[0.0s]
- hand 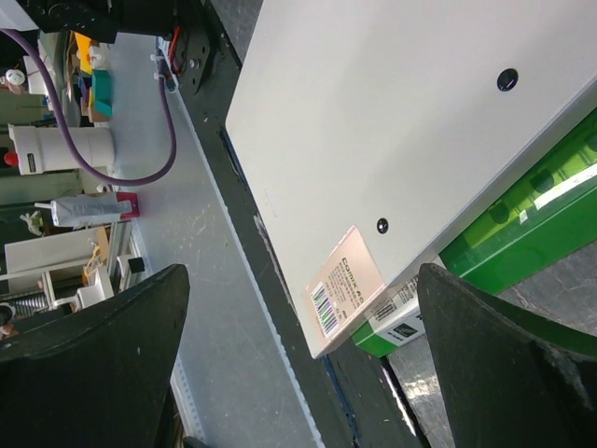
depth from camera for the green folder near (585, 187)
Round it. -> 0.14 m.
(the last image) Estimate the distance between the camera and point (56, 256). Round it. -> 3.42 m.
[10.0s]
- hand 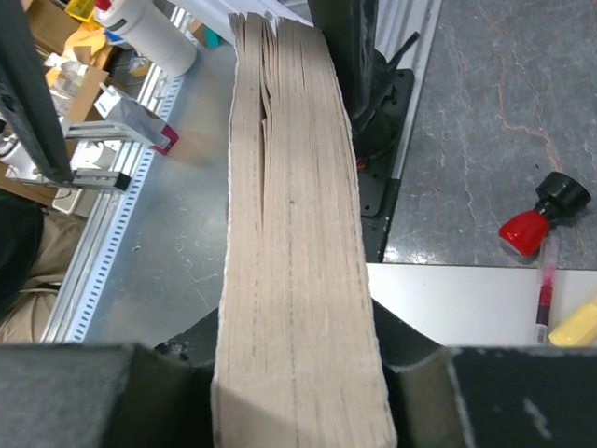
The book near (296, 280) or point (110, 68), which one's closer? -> The book near (296, 280).
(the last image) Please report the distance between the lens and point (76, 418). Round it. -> 0.03 m.
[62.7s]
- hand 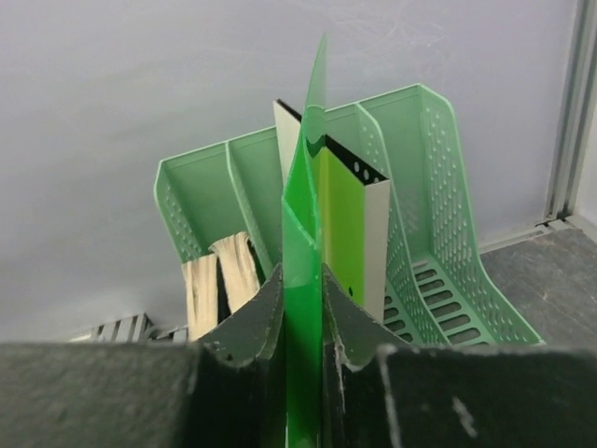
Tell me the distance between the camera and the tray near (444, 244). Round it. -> 0.56 m.
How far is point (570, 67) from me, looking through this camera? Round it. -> 0.54 m.
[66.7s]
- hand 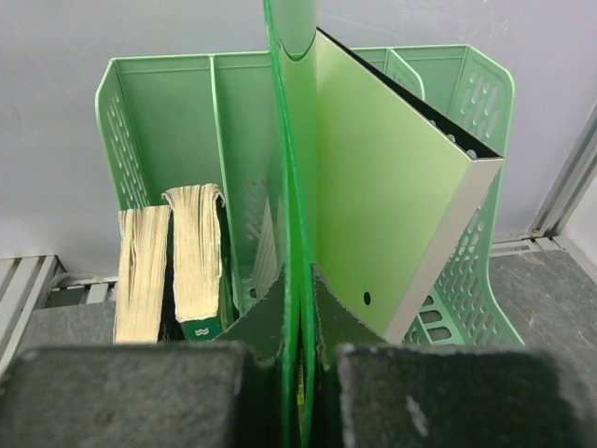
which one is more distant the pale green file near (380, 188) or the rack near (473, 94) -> The rack.
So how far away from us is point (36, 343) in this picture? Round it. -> 0.44 m.
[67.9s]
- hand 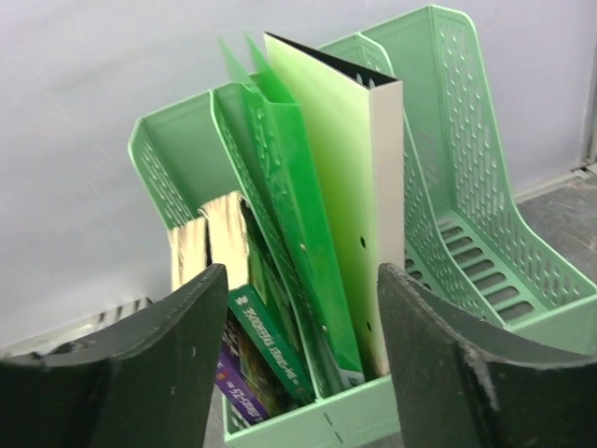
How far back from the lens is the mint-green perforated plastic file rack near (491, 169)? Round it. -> 0.41 m.
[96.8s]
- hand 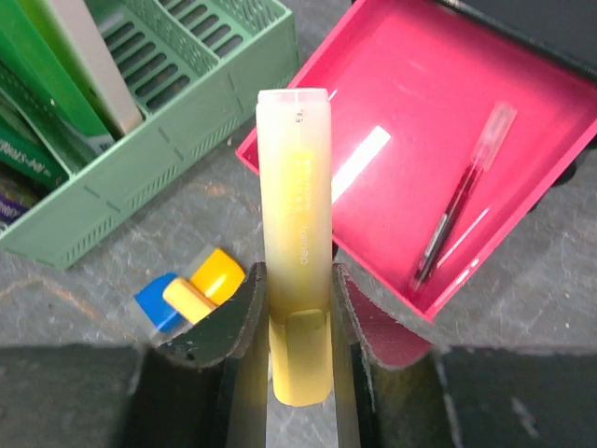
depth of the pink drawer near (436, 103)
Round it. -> 0.28 m.
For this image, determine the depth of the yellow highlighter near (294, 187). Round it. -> 0.12 m.
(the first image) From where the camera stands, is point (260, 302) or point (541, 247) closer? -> Point (541, 247).
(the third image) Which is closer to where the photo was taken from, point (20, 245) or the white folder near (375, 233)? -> The white folder near (375, 233).
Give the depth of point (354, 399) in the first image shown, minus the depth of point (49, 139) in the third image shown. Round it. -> -0.21 m.
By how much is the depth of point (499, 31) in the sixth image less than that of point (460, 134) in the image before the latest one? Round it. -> 0.22 m.
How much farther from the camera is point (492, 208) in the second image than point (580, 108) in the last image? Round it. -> 0.16 m.
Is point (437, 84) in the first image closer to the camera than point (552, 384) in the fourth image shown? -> Nope.
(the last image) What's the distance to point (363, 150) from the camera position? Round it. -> 0.29 m.
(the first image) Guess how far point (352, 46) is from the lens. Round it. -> 0.22 m.
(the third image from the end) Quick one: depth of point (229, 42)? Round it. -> 0.39 m.
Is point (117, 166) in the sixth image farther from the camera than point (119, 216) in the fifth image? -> Nope.
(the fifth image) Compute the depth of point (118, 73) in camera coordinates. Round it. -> 0.44 m.
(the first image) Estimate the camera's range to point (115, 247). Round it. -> 0.85 m.
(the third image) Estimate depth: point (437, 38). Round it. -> 0.50 m.
